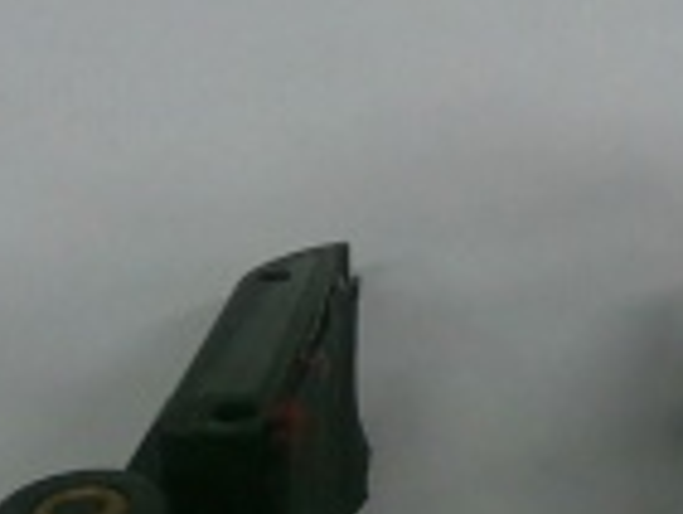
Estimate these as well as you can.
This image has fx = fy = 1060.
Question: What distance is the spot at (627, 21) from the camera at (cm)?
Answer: roughly 13.4cm

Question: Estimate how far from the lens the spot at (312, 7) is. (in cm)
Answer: roughly 14.0cm

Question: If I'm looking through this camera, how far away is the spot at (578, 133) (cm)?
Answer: roughly 12.8cm

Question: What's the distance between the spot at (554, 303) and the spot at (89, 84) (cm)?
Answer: roughly 6.5cm

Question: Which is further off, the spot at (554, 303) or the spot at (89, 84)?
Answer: the spot at (89, 84)

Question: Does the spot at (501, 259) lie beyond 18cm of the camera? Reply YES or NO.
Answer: NO

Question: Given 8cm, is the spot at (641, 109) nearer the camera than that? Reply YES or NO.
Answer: NO

